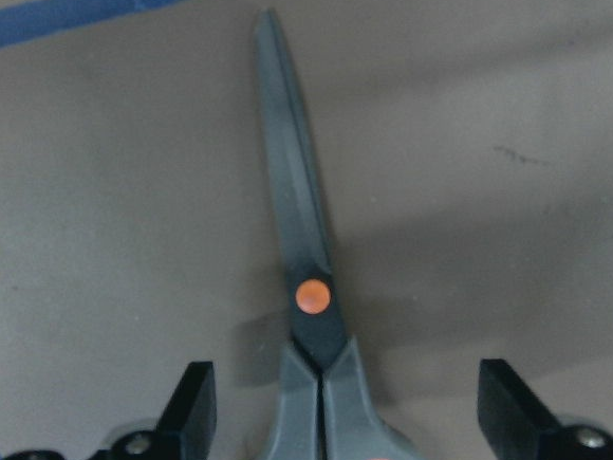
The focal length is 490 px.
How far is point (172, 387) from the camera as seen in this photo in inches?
6.68

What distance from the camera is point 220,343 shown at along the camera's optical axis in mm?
167

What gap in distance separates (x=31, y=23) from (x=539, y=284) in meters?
0.181

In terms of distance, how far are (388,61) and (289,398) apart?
0.366ft

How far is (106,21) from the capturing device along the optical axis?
149 millimetres

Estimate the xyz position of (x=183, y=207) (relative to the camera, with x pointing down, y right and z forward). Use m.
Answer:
(-0.007, -0.040, 0.159)

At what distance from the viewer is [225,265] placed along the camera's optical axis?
162 mm

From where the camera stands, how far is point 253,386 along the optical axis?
17.0 cm

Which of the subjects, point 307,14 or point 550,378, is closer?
point 307,14

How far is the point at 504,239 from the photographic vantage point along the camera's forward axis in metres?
0.160

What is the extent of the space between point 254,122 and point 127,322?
0.080 m

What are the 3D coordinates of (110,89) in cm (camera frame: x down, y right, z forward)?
(-4.4, -6.1, 15.2)

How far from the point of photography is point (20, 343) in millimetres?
167

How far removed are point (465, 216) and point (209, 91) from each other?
3.57 inches

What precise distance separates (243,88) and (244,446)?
0.404 feet

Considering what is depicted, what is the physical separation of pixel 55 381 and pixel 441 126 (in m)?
0.156

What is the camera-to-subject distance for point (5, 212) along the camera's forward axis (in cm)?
15.9

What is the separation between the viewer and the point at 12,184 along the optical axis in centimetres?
15.8

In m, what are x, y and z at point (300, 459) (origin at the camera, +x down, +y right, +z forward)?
(0.075, -0.002, 0.159)
